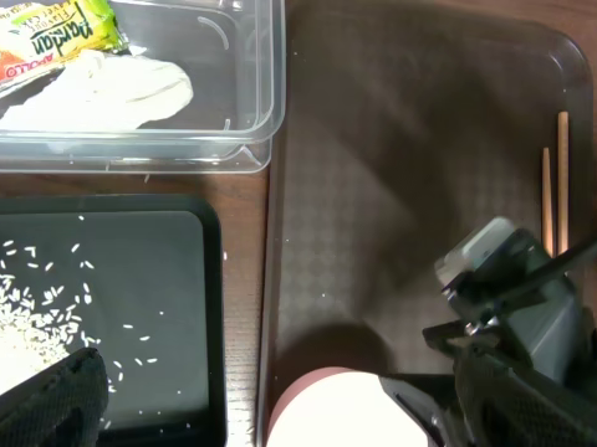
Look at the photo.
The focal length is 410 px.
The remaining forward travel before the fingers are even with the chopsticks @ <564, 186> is twenty-eight centimetres.
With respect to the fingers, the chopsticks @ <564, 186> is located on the right.
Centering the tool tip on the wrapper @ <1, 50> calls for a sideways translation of eighteen centimetres left.
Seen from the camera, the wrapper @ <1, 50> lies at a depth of twenty-six centimetres.
